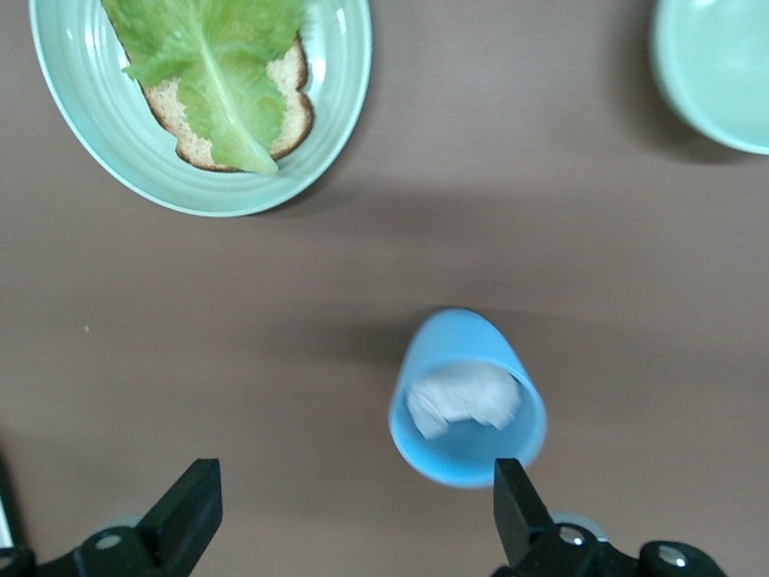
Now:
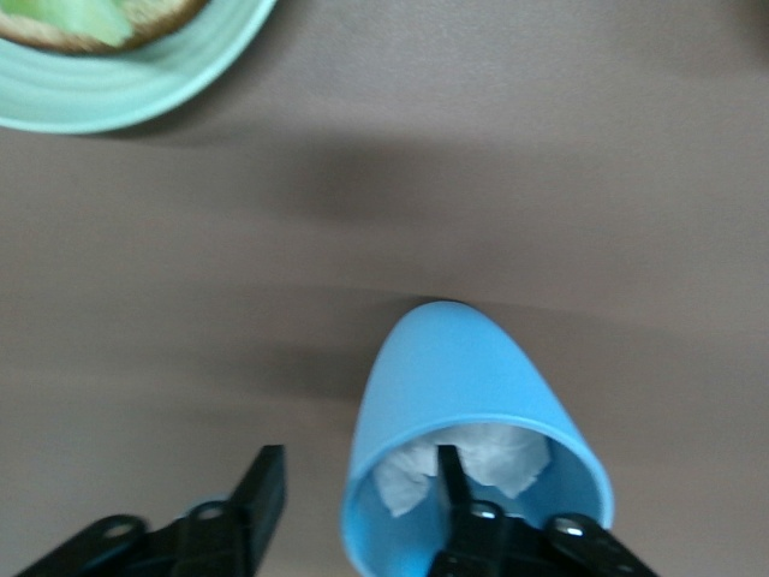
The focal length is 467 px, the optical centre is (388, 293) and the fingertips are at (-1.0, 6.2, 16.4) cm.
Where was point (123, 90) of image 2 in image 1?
[259, 189]
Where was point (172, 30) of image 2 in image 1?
[285, 155]
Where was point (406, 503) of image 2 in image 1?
[433, 432]
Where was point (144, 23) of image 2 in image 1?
[273, 154]
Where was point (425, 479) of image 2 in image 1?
[445, 421]
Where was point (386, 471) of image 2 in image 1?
[417, 409]
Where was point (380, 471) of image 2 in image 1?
[413, 408]
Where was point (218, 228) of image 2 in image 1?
[311, 265]
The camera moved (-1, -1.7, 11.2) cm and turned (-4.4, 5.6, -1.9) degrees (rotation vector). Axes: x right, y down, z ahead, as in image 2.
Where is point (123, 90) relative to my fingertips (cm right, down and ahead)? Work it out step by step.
Match in image 1: (259, 189)
Lens distortion: small
Without the rotation = (259, 189) rotated by (4.4, -5.6, 1.9) degrees = (209, 141)
Parallax in x = 209 − 123 = 86 px
Pixels from centre = 209 − 388 = -179 px
Depth = (focal length × move right − pixels from centre × move ahead) ÷ parallax = (467 × (-1) − (-179) × 11.2) ÷ 86 = (-467 − (-2004.8)) ÷ 86 = 1537.8 ÷ 86 = 17.9 cm
Right of the camera = (x − centre x) × depth ÷ focal length = (123 − 388) × 17.9 ÷ 467 = -10.2 cm
Down from the camera = (y − centre y) × depth ÷ focal length = (90 − 293) × 17.9 ÷ 467 = -7.8 cm
From the fingertips = (right, down, depth) − fingertips = (-10.2, -7.8, 17.9) − (-1.0, 6.2, 16.4) = (-9.2, -14.0, 1.5) cm
Between the fingers? no
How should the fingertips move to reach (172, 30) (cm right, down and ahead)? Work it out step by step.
Match in image 1: (285, 155)
Lens distortion: small
Without the rotation = (285, 155) rotated by (4.4, -5.6, 1.9) degrees = (238, 106)
Parallax in y = 106 − 30 = 76 px
Pixels from centre = 106 − 293 = -187 px
Depth = (focal length × move down − pixels from centre × move ahead) ÷ parallax = (467 × (-1.7) − (-187) × 11.2) ÷ 76 = (-793.9 − (-2094.4)) ÷ 76 = 1300.5 ÷ 76 = 17.1 cm
Right of the camera = (x − centre x) × depth ÷ focal length = (172 − 388) × 17.1 ÷ 467 = -7.9 cm
Down from the camera = (y − centre y) × depth ÷ focal length = (30 − 293) × 17.1 ÷ 467 = -9.6 cm
From the fingertips = (right, down, depth) − fingertips = (-7.9, -9.6, 17.1) − (-1.0, 6.2, 16.4) = (-6.9, -15.8, 0.7) cm
Between the fingers? no
